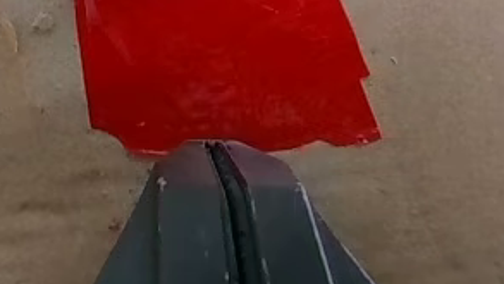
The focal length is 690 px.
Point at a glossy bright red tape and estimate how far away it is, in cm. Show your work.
Pixel: (219, 35)
Edge pixels: (83, 59), (347, 21)
Span in the image = sqrt((347 - 83)^2 + (59 - 21)^2) = 267 px
Real span: about 4.4 cm
Distance from the camera = focal length * real span / span in the image = 690 * 4.4 / 267 = 11.4 cm
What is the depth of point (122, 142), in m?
0.103
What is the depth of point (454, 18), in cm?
11.5
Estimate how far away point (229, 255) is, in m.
0.068
